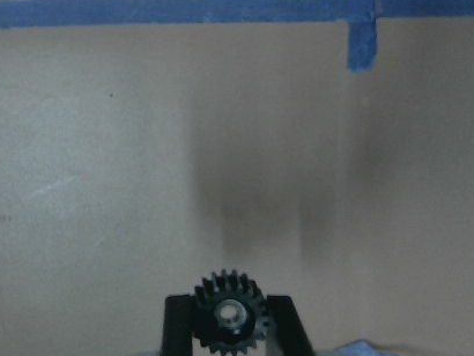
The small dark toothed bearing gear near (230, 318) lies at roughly 6 inches from the camera.
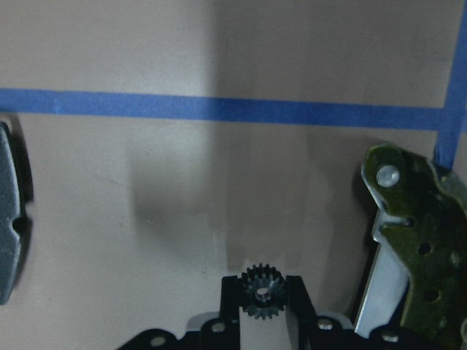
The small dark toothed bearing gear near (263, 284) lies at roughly 6 inches from the camera.
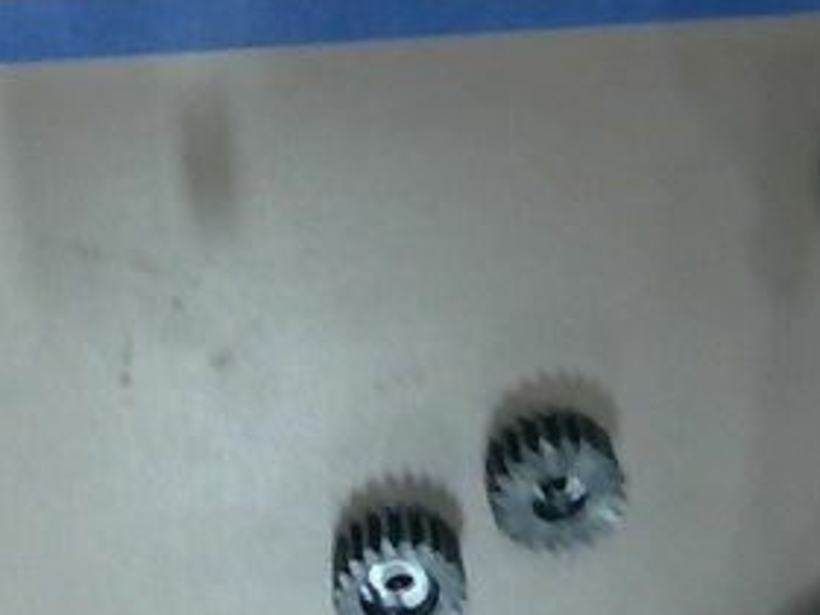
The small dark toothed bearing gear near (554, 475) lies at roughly 9 inches from the camera.
